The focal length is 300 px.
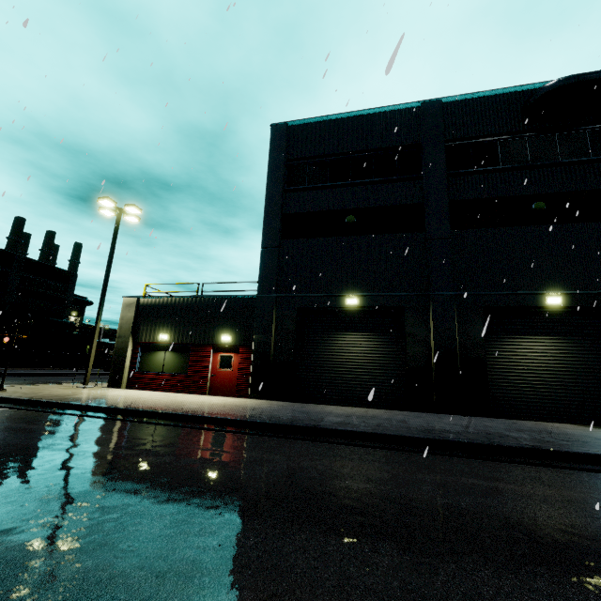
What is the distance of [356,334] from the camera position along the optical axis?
13883mm

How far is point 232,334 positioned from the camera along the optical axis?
14977 millimetres

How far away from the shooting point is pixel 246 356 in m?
14.5

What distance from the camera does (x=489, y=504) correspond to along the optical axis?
4.25 metres

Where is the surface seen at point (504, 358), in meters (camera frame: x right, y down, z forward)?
(8.34, 2.36, 12.27)

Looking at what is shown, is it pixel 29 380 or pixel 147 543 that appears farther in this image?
pixel 29 380

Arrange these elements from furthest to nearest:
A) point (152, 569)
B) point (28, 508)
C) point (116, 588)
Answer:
1. point (28, 508)
2. point (152, 569)
3. point (116, 588)

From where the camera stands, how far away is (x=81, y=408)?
963cm

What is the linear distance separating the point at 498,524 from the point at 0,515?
578cm

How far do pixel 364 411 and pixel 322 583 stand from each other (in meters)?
9.35

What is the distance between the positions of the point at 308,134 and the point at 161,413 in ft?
50.5

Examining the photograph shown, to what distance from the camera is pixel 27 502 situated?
143 inches

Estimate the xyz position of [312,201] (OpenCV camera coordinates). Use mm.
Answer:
(610, -5149, 15617)

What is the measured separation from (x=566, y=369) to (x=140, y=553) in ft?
48.6

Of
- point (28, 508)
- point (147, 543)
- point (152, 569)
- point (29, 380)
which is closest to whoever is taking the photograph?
point (152, 569)

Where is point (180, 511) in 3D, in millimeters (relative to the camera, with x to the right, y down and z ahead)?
(-1444, 2543, 3625)

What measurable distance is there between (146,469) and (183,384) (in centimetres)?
1063

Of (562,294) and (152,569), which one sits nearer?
(152,569)

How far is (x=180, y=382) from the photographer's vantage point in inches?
593

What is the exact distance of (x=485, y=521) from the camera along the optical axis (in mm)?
3744

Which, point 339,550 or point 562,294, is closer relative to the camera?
point 339,550

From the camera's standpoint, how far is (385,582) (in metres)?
2.57

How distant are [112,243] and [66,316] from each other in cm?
4126
